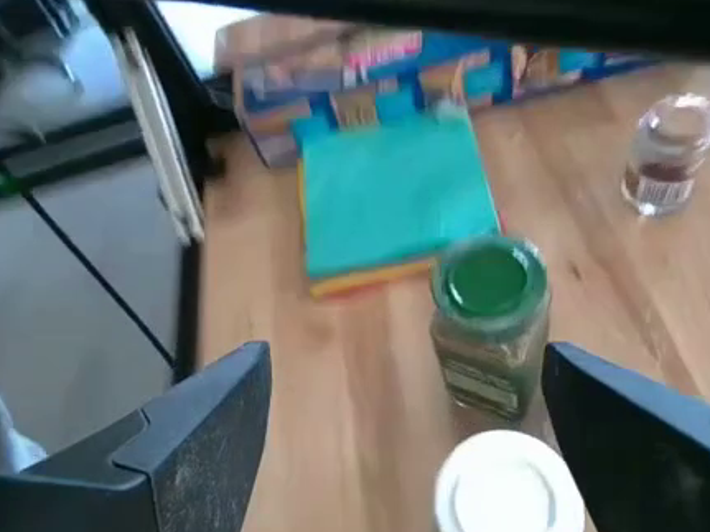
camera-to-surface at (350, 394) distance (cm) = 31.0
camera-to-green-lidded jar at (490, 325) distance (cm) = 19.7
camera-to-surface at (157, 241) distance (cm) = 44.3
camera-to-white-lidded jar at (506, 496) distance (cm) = 16.2
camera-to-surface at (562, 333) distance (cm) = 29.7
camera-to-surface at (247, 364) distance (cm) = 9.2
